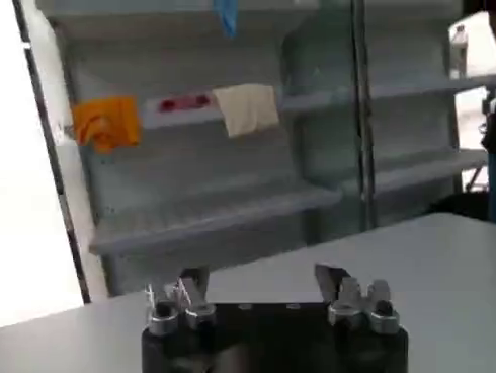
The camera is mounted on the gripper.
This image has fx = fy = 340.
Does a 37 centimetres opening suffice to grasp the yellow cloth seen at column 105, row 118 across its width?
yes
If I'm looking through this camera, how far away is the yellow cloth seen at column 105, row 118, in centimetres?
97.3 centimetres
